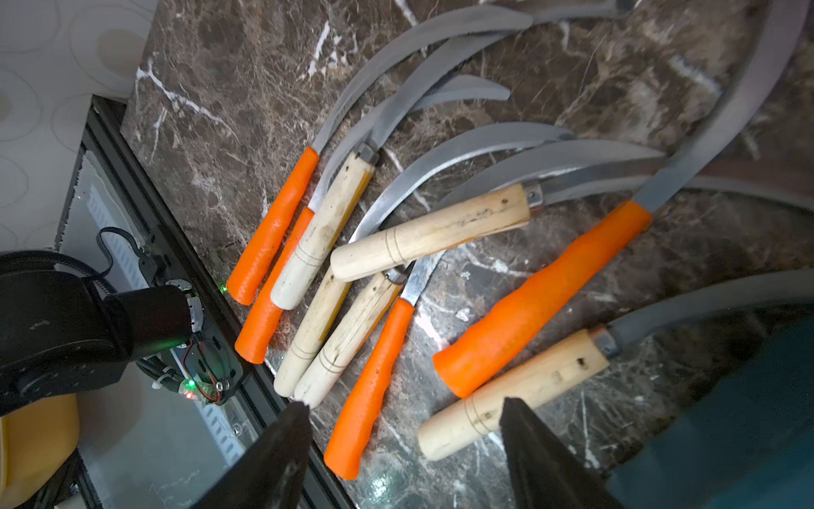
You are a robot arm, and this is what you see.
Operator: How big is the sideways gap from the hand to the orange handle @ 493,342, and which way? Tell me briefly.
Robot: Roughly 5.2 cm to the right for the orange handle @ 493,342.
Operator: In the photo, does the orange-handled sickle @ 244,281 appear to the left of the hand?
Robot: Yep.
Operator: I need the approach-axis distance from the fingertips to the orange handle @ 493,342. Tell me briefly.
Robot: About 7.1 cm along the axis.
